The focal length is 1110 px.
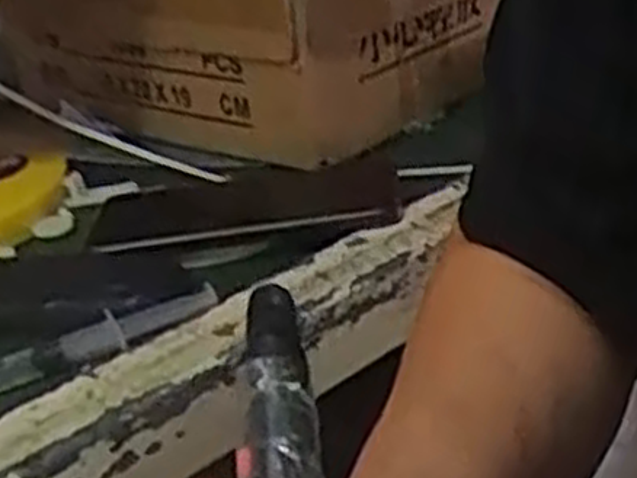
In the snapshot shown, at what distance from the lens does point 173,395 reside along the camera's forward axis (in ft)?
1.588

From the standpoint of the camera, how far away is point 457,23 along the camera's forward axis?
76.0 cm

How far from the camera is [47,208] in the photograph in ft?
2.307

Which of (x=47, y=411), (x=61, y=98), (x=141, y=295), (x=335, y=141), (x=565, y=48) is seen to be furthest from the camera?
(x=61, y=98)

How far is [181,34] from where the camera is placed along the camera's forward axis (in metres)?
0.709

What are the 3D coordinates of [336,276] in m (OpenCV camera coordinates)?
(0.009, 0.019, 0.546)

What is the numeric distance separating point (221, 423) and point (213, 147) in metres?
0.254

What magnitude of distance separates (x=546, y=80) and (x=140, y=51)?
43.7 centimetres

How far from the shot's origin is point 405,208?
0.602m

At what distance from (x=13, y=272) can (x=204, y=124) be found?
155 millimetres

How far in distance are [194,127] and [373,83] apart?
0.383ft

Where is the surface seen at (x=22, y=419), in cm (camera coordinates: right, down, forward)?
(-12.0, 7.5, 47.5)

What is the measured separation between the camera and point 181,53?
72.4 centimetres

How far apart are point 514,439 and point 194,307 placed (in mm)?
251

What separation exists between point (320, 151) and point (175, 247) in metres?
0.134

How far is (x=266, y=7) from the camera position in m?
0.658

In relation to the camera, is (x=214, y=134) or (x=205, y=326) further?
(x=214, y=134)

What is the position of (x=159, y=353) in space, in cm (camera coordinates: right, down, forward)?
(-7.0, 5.2, 50.7)

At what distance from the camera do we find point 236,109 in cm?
71.2

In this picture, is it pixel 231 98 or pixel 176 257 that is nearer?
pixel 176 257

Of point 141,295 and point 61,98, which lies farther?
point 61,98

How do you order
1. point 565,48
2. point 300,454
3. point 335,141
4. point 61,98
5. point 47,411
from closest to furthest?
point 300,454
point 565,48
point 47,411
point 335,141
point 61,98

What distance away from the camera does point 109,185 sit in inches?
28.28
